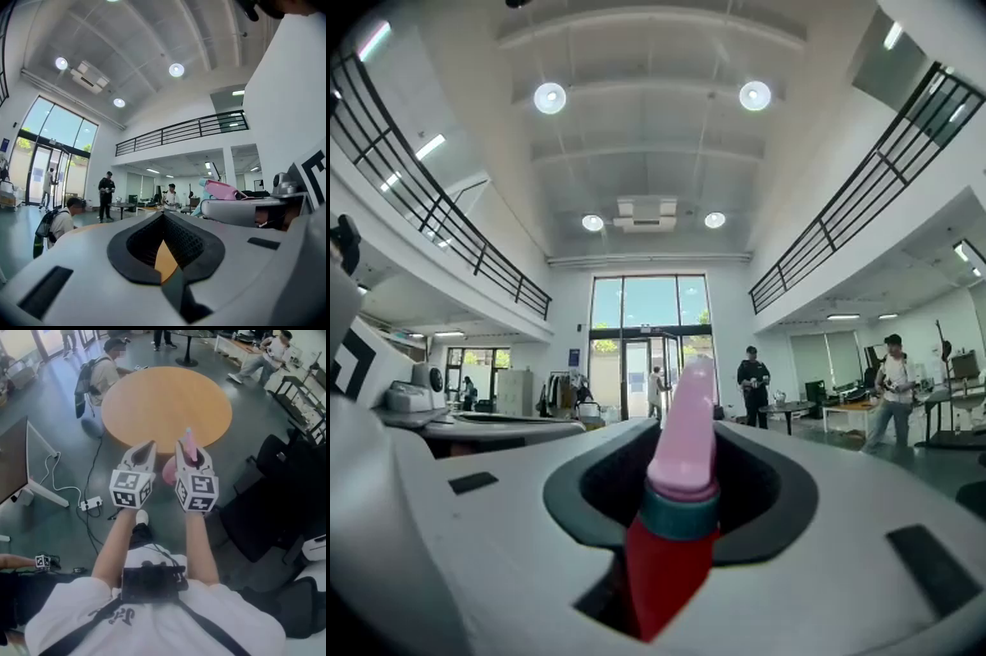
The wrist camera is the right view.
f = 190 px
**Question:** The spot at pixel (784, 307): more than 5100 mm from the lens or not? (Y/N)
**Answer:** N

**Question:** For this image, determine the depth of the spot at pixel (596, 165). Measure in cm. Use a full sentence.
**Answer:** Seen from the camera, the spot at pixel (596, 165) lies at a depth of 322.9 cm.

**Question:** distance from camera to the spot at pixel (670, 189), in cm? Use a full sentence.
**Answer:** The distance between the lens and the spot at pixel (670, 189) is 380.0 cm.

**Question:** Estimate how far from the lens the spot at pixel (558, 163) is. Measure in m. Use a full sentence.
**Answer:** The spot at pixel (558, 163) has a depth from the camera of 3.084 m.

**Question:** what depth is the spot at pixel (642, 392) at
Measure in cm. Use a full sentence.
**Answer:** The spot at pixel (642, 392) is at a depth of 435.7 cm.

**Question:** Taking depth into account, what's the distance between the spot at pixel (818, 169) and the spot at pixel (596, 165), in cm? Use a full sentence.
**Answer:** Measured in 3D, the distance from the spot at pixel (818, 169) to the spot at pixel (596, 165) is 402.4 cm.

